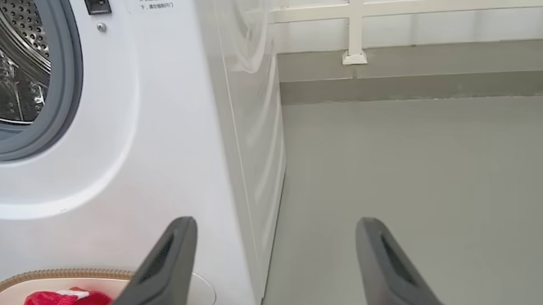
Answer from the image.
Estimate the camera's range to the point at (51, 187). 52 cm
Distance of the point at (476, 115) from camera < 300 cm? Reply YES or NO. YES
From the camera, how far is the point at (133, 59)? 41 cm
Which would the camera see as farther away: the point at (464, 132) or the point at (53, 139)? The point at (464, 132)
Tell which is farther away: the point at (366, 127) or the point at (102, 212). The point at (366, 127)
